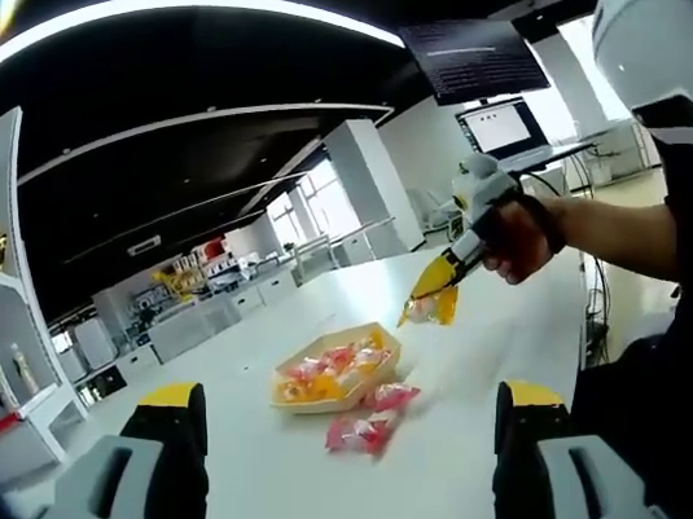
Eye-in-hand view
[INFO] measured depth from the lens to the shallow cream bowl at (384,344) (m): 0.39
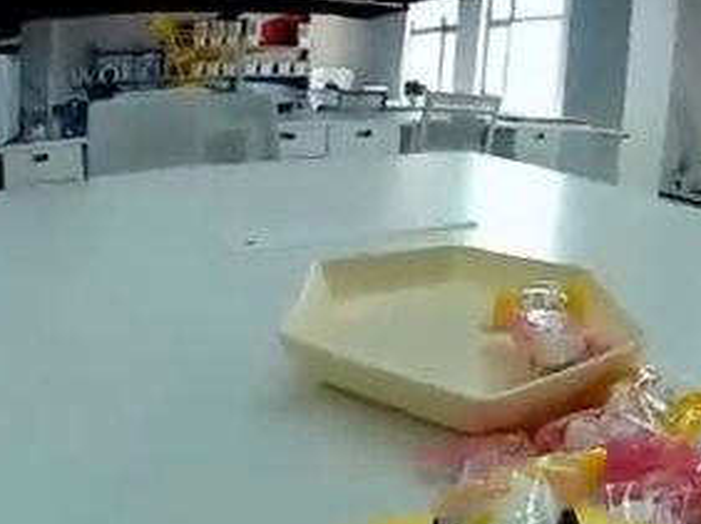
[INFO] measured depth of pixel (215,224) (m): 0.61
